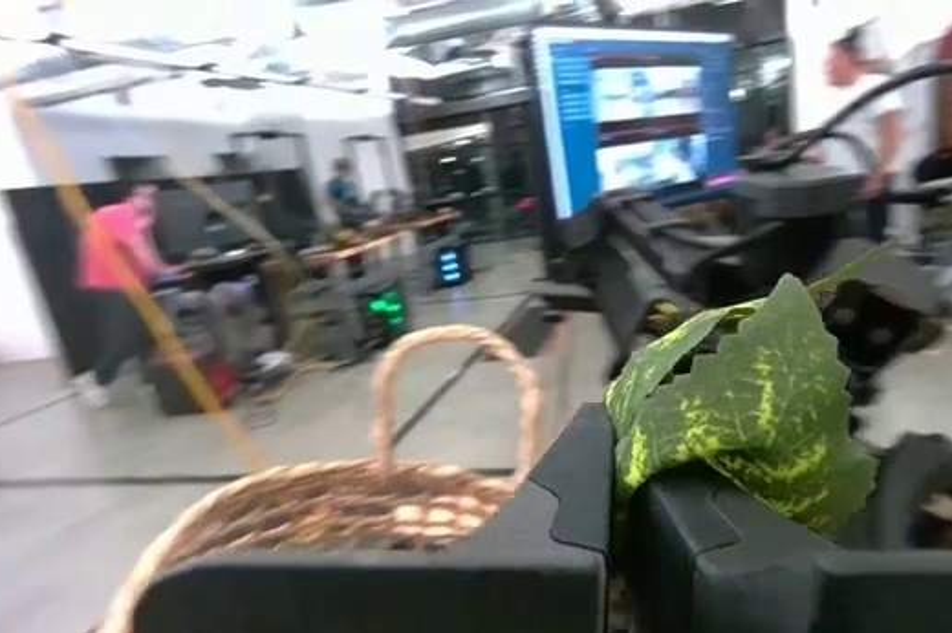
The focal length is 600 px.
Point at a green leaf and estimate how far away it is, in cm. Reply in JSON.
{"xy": [746, 403], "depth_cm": 8.4}
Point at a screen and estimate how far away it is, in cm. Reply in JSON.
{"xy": [636, 110], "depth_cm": 132.7}
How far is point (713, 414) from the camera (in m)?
0.08
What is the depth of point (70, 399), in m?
4.58
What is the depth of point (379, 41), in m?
5.30
